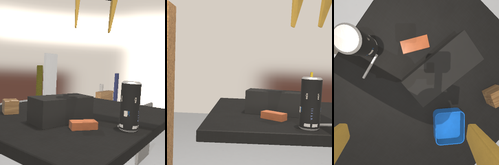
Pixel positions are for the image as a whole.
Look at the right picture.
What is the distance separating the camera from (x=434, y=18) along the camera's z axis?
0.365 metres

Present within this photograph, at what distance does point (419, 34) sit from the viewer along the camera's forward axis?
0.368 meters

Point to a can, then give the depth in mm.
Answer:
(353,41), 234 mm

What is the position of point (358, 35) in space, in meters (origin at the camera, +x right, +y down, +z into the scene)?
(-0.101, -0.080, 0.234)

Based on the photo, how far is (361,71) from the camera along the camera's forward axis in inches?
14.72

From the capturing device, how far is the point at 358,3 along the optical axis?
47.25 inches

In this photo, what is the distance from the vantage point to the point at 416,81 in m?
0.311

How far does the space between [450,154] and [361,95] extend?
13.64 inches

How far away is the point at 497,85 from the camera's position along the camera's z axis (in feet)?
1.272

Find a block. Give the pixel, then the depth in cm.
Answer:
[415, 44], 35.1 cm

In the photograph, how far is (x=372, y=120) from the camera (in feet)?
1.308

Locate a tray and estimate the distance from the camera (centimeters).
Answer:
(448, 126), 41.3 centimeters

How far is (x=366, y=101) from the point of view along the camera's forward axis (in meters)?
0.388

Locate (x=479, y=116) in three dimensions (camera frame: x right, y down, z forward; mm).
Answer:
(199, 109, 418)
